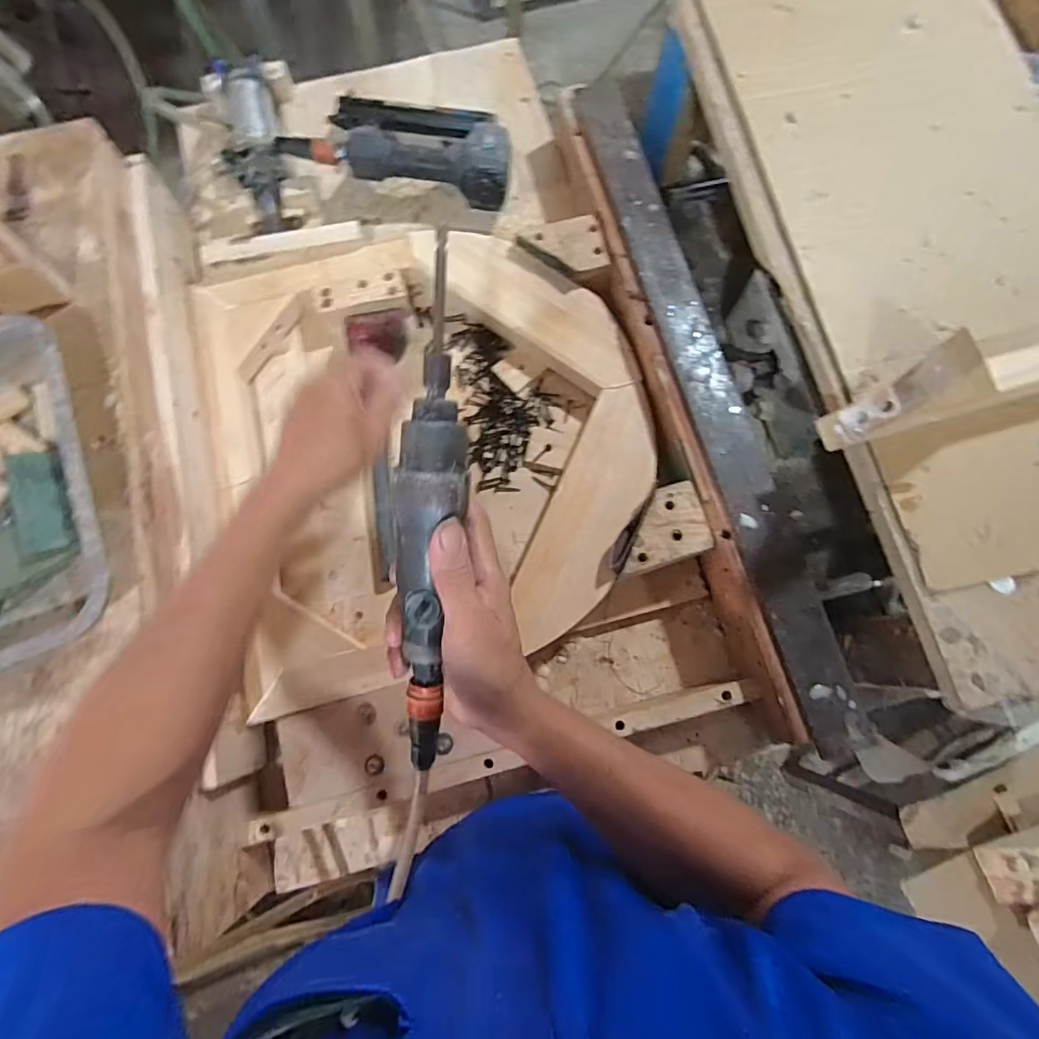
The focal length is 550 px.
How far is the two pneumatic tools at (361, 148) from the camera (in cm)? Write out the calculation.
Endpoints: (219, 154), (506, 129)
Actual span: about 36.3 cm
Span in the image = sqrt((506 - 219)^2 + (154 - 129)^2) = 288 px
Distance from the camera = focal length * actual span / span in the image = 550 * 36.3 / 288 = 69.3 cm
